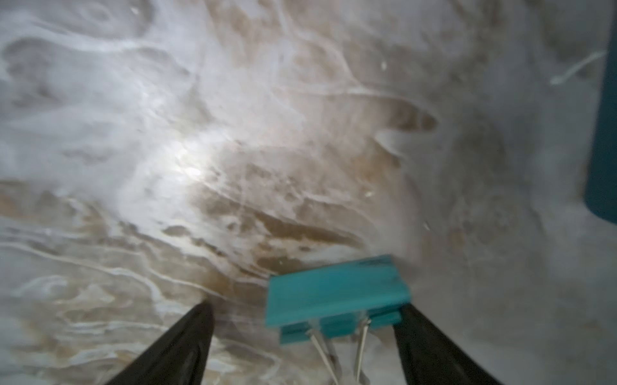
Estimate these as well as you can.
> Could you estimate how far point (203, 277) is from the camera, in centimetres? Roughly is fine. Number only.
9
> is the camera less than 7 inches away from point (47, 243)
Yes.
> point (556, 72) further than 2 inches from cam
Yes.
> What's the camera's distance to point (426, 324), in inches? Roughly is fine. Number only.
3
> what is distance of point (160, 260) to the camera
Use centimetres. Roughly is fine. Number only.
9
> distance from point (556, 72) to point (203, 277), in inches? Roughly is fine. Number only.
6
